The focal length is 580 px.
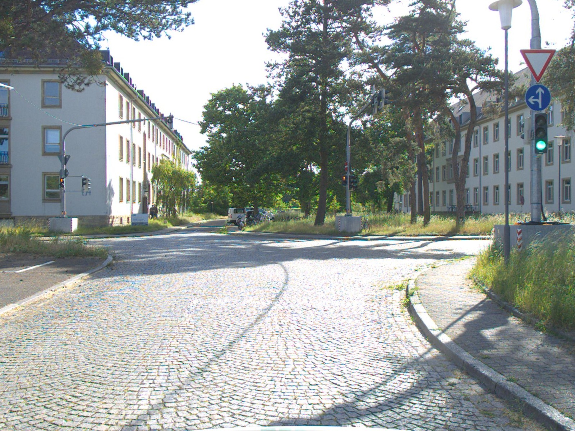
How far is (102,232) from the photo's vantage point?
1471 inches

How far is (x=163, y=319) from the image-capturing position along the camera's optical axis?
8286mm

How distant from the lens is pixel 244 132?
52473mm

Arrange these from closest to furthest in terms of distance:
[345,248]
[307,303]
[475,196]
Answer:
[307,303], [345,248], [475,196]

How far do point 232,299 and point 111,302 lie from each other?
2.12 m

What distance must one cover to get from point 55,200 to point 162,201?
1993 centimetres

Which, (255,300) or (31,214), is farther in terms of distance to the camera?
(31,214)

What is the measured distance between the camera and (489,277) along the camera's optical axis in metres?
11.4

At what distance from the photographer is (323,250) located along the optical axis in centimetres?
2257

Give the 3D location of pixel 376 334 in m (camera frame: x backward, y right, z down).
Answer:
(-7.51, 1.15, 1.47)

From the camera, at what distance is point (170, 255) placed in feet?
64.5

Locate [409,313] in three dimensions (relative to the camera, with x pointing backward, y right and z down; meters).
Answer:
(-9.23, 1.93, 1.48)

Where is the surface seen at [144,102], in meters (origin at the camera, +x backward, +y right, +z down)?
(-57.93, -14.40, -10.86)

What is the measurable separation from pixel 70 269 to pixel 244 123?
40.1 metres

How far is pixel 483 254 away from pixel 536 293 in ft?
20.0

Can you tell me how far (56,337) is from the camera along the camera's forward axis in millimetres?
7131

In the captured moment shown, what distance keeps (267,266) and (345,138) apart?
23275mm

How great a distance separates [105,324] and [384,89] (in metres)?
30.0

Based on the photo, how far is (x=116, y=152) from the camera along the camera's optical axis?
48.7 m

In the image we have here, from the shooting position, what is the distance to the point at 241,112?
5549 cm

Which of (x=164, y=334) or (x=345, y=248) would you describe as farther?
(x=345, y=248)

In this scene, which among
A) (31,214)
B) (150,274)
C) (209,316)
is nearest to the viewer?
(209,316)

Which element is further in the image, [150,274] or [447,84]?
[447,84]
